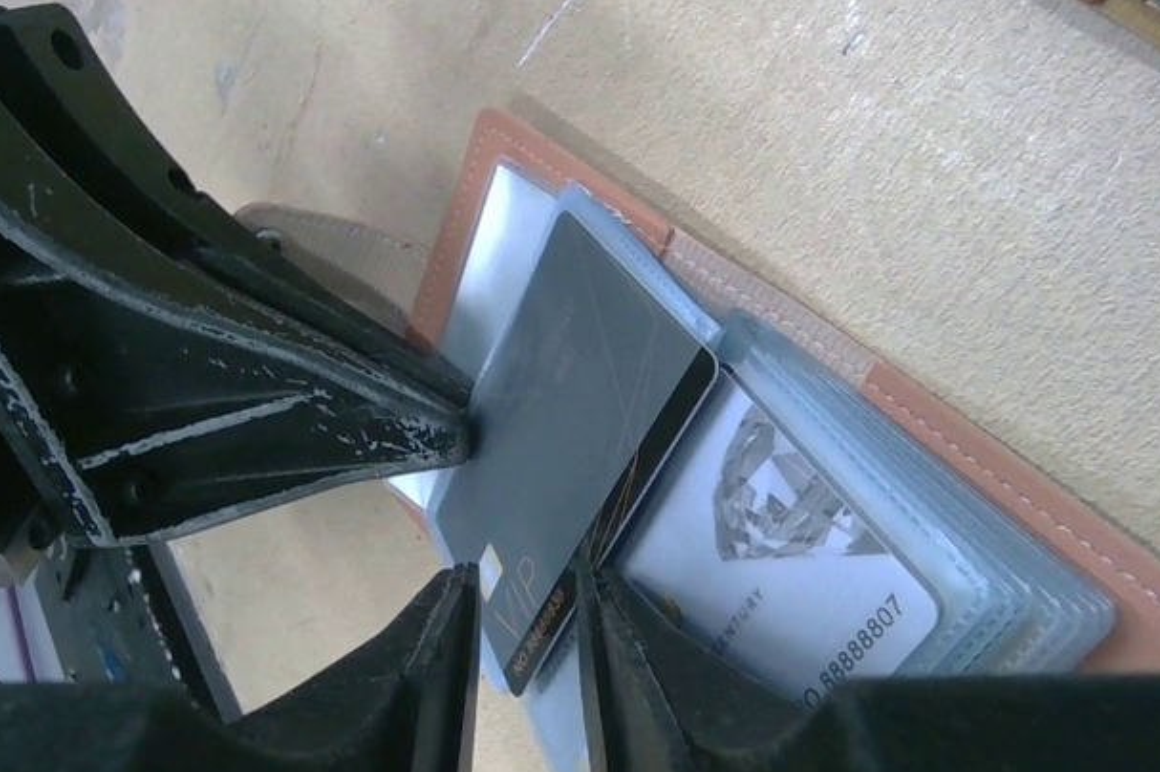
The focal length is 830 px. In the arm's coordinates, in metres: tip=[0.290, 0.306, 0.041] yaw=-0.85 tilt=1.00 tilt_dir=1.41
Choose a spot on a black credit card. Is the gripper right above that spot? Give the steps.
Black credit card: pixel (597, 373)
Where the gripper would land: (579, 538)
Error right in the picture ≈ 0.002 m
Error up in the picture ≈ 0.031 m
Picture right, in the arm's axes = (cos(yaw), sin(yaw)) = (cos(-0.85), sin(-0.85)) = (0.660, -0.751)
Picture up, in the arm's axes = (-sin(yaw), cos(yaw)) = (0.751, 0.660)
Move = error right × picture right + error up × picture up = 0.002 × (0.660, -0.751) + 0.031 × (0.751, 0.660) = (0.025, 0.019) m
Goal = tip + move = (0.290, 0.306) + (0.025, 0.019) = (0.315, 0.325) m
Distance to move = √(0.025² + 0.019²) = 0.031 m
Lined up (within 0.02 m)? 0.031 ≥ 0.02, so no
